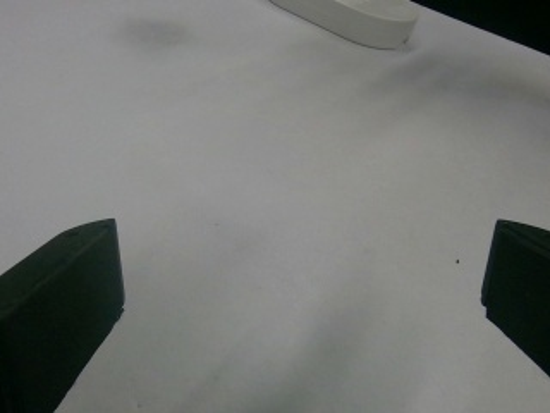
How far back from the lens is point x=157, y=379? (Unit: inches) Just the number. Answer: 5.3
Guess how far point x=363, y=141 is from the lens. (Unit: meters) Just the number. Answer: 0.266
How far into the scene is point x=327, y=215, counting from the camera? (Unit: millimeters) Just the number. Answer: 210
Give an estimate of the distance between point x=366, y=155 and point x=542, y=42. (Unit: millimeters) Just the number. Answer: 570
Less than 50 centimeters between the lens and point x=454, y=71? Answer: yes
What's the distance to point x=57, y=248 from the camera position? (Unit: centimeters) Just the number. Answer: 7.4
